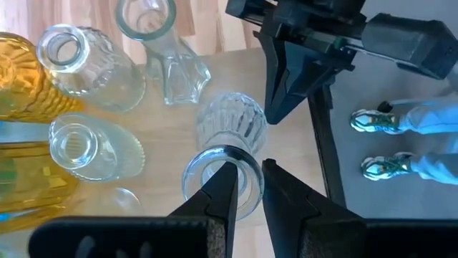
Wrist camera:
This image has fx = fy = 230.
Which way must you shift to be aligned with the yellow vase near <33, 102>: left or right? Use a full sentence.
With the gripper as reference, the yellow vase near <33, 102> sits to the left.

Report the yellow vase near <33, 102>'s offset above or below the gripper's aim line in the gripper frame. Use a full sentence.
In the tool frame, the up-or-down offset from the tool line to the yellow vase near <33, 102> is 1.3 cm up.

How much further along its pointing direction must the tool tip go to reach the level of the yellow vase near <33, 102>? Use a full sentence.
The fingertips would draw level with the yellow vase near <33, 102> after a forward move of 8.8 cm.

